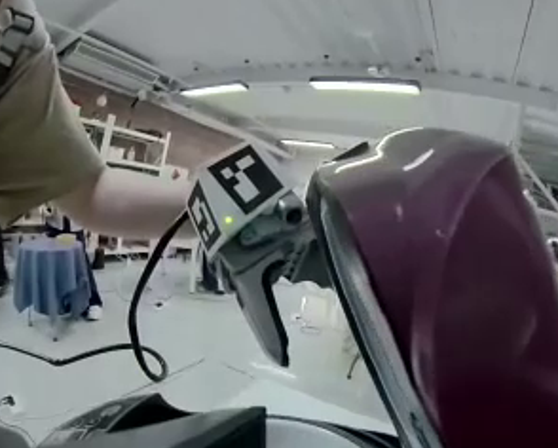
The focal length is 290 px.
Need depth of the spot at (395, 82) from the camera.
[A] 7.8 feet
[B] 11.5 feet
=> [A] 7.8 feet
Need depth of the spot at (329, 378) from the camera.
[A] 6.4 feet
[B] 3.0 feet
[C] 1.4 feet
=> [A] 6.4 feet
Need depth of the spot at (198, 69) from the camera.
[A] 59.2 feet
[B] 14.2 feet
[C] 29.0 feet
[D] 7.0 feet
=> [B] 14.2 feet
